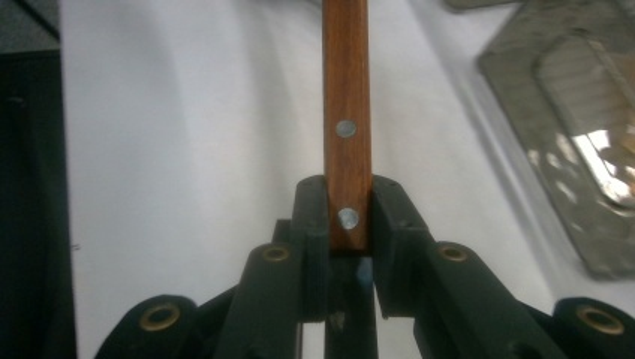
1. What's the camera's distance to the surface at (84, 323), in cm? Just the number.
13.6
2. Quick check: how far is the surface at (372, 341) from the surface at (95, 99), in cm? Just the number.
17.8
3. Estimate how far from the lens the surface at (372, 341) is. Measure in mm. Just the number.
78
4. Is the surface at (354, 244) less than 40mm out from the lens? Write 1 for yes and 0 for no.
0
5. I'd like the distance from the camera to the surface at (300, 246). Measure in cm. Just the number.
7.2
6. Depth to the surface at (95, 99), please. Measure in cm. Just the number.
16.9
